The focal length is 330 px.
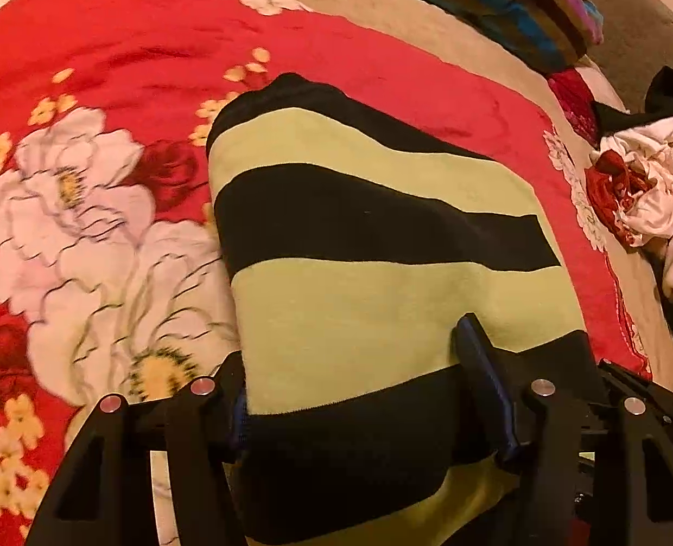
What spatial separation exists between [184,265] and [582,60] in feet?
3.84

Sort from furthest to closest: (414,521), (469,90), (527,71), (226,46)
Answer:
(527,71) > (469,90) > (226,46) > (414,521)

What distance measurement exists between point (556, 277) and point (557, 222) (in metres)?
0.26

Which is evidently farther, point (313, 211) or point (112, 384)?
point (112, 384)

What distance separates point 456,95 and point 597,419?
404 millimetres

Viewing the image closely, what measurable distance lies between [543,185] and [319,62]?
0.31 metres

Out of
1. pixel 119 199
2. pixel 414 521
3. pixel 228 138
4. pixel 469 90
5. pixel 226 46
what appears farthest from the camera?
pixel 469 90

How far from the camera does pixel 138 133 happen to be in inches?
7.35

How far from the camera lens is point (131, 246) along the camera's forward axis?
0.17 meters

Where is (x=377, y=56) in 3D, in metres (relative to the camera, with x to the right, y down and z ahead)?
(0.041, -0.241, 0.314)

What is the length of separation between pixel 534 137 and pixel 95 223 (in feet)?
1.74

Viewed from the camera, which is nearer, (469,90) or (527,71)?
(469,90)

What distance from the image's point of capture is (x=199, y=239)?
0.18 m

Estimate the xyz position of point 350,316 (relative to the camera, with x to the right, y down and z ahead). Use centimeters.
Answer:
(0.4, 1.4, 10.4)

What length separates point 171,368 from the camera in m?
0.15

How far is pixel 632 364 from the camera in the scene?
0.976 ft

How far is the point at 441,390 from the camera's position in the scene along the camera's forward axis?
104 millimetres

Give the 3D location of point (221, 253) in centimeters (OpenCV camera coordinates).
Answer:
(-6.8, -1.0, 18.7)

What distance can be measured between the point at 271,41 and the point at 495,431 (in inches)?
13.22

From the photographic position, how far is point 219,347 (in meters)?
0.17

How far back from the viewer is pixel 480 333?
0.10 m

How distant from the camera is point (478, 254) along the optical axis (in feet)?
0.44

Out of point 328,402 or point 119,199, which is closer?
point 328,402
